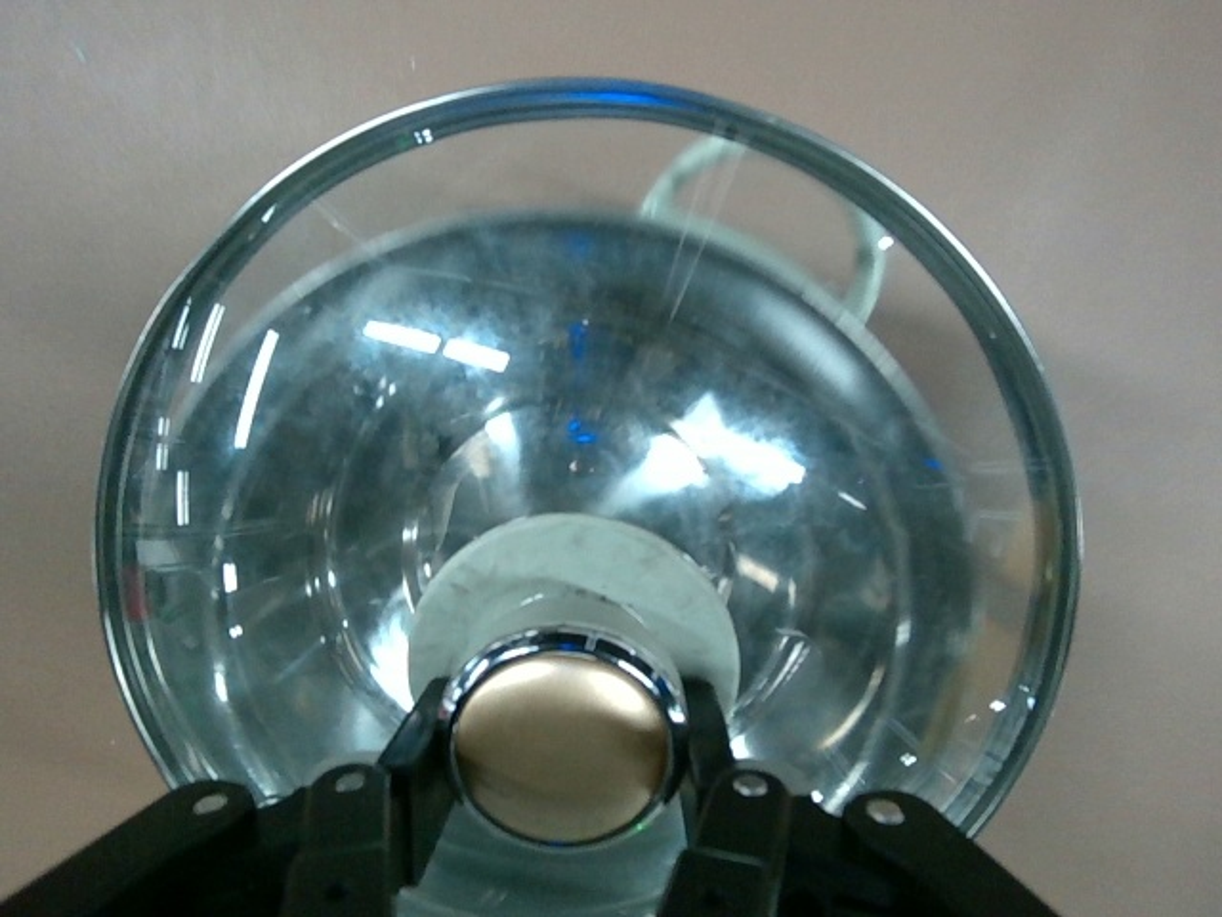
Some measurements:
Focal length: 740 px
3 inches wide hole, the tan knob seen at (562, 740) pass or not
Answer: Yes
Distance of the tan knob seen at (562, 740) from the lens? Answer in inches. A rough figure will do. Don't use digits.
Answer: Five inches
